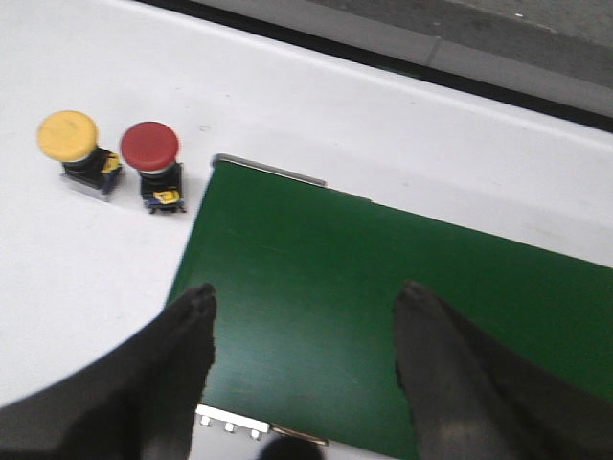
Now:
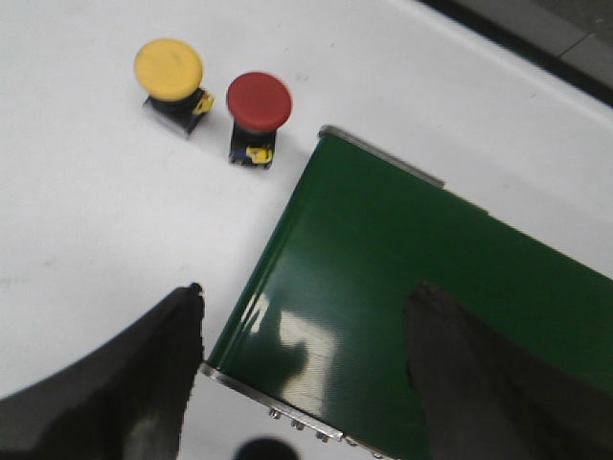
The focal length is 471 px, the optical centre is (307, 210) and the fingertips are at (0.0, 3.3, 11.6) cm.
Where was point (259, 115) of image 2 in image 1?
[150, 157]
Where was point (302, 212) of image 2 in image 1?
[206, 238]
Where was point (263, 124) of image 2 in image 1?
[154, 163]
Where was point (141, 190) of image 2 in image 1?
[71, 254]
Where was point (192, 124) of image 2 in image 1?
[109, 185]
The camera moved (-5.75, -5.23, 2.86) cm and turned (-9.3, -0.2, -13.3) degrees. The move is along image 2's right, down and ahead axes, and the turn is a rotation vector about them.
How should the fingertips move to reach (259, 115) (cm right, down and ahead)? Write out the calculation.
Same point in image 1: (150, 157)
Lens distortion: small
With the camera's turn undone = (150, 157) rotated by (9.3, 0.2, 13.3) degrees = (172, 42)
Parallax in x = 172 - 259 = -87 px
Pixels from centre = 172 - 307 = -135 px
Depth = (focal length · move right - pixels from centre · move ahead) / parallax = (471 · (-5.75) - (-135) · 2.86) / (-87) = (-2708.25 - (-386.1)) / (-87) = -2322.15 / (-87) = 26.7 cm
Right of the camera = (x - centre x) · depth / focal length = (259 - 307) · 26.7 / 471 = -2.7 cm
Down from the camera = (y - centre y) · depth / focal length = (115 - 210) · 26.7 / 471 = -5.4 cm
Offset = (right, down, depth) - fingertips = (-2.7, -5.4, 26.7) - (0.0, 3.3, 11.6) = (-2.7, -8.7, 15.1) cm
Between the fingers? no
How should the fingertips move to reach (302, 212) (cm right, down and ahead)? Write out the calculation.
Same point in image 1: (206, 238)
Lens distortion: small
With the camera's turn undone = (206, 238) rotated by (9.3, 0.2, 13.3) degrees = (212, 138)
Parallax in x = 212 - 302 = -90 px
Pixels from centre = 212 - 307 = -95 px
Depth = (focal length · move right - pixels from centre · move ahead) / parallax = (471 · (-5.75) - (-95) · 2.86) / (-90) = (-2708.25 - (-271.7)) / (-90) = -2436.55 / (-90) = 27.1 cm
Right of the camera = (x - centre x) · depth / focal length = (302 - 307) · 27.1 / 471 = -0.3 cm
Down from the camera = (y - centre y) · depth / focal length = (212 - 210) · 27.1 / 471 = 0.1 cm
Offset = (right, down, depth) - fingertips = (-0.3, 0.1, 27.1) - (0.0, 3.3, 11.6) = (-0.3, -3.2, 15.5) cm
Between the fingers? no
